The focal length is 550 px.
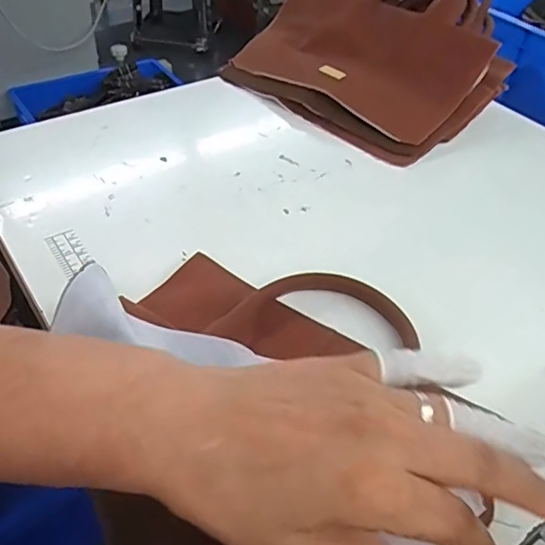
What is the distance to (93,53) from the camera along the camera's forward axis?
214.2 cm

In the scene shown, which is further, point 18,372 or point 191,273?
point 191,273

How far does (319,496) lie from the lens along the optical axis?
197 mm

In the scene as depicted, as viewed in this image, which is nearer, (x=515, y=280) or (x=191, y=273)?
(x=191, y=273)

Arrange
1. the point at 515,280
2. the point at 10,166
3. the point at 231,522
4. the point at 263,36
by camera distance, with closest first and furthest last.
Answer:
the point at 231,522
the point at 515,280
the point at 10,166
the point at 263,36

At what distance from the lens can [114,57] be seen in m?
1.828

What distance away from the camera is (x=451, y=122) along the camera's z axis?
0.569 metres

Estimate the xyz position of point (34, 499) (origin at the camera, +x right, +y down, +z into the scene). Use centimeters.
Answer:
(-26.8, 25.6, 60.3)

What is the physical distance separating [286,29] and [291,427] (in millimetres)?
546

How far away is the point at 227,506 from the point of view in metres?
0.199

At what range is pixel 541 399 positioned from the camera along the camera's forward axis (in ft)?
1.129

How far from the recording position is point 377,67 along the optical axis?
0.592 m

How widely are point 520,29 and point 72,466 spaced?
3.558 feet

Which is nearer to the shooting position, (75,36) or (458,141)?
(458,141)

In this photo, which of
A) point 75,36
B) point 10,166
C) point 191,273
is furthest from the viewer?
point 75,36

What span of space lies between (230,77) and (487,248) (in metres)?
0.340

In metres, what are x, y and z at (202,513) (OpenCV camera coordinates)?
(-0.026, 0.088, 0.200)

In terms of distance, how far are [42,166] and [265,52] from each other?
0.280 meters

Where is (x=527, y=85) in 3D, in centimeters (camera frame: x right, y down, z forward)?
(46.9, -34.6, 104.3)

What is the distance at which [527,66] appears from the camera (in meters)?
1.028

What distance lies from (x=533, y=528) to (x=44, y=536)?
1.828ft

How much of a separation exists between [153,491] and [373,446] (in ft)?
0.272

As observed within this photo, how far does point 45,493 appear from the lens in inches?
23.93
